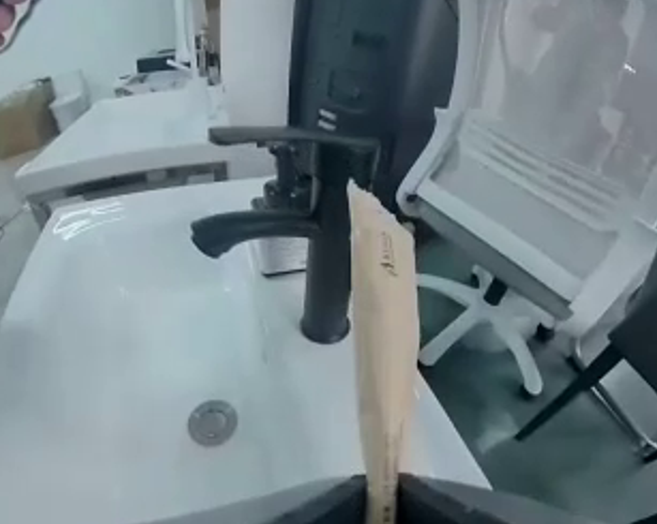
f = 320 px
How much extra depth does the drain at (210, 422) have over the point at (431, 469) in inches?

About 5.8 in

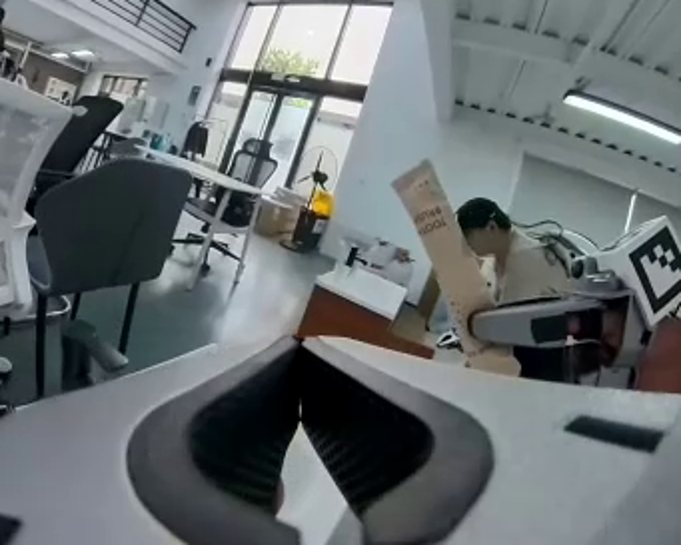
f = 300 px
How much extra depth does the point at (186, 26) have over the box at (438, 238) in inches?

About 157.3 in

